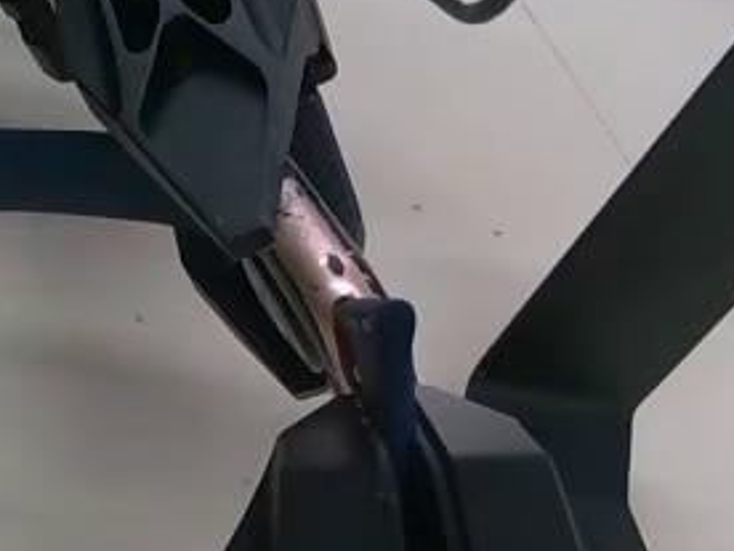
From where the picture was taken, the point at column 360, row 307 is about nine centimetres away.
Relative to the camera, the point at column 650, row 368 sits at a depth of twenty-eight centimetres.
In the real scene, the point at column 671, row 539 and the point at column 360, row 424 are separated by twenty-two centimetres, point to point.
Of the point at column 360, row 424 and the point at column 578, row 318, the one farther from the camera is the point at column 578, row 318.
